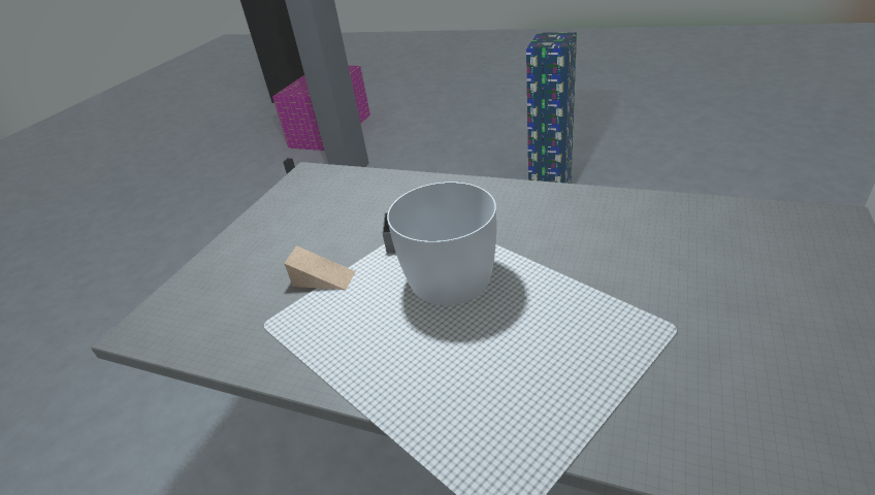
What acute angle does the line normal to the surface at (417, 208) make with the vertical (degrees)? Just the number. 87
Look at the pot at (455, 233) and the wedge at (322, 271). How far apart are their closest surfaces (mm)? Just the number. 111
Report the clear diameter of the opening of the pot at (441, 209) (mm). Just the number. 178
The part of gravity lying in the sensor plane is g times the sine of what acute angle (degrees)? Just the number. 54
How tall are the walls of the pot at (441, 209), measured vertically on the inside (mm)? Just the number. 147
